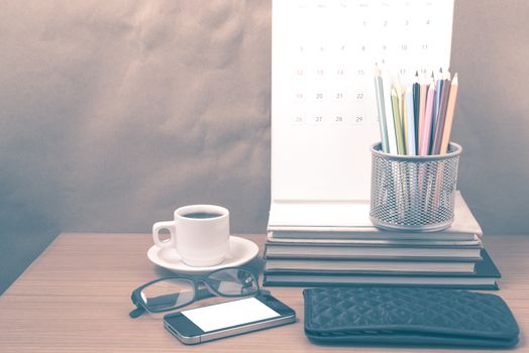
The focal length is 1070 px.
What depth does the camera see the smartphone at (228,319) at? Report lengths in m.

Its depth is about 0.980 m.

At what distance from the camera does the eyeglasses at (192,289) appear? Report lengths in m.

1.039 m.

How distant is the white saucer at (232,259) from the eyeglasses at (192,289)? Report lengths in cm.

Straight line: 8.4 cm.

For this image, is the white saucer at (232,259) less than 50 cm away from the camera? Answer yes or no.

no

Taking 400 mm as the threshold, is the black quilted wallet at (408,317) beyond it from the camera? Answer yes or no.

yes

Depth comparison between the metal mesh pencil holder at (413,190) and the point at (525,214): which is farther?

The farther one is the point at (525,214).

